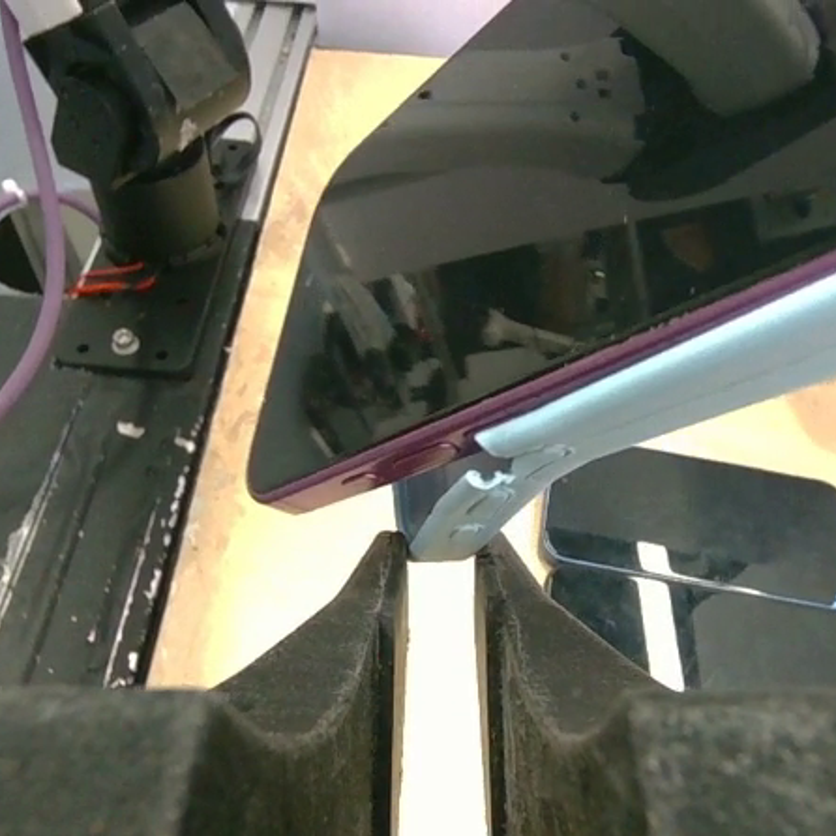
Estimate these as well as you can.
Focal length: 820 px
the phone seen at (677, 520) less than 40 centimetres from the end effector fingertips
Yes
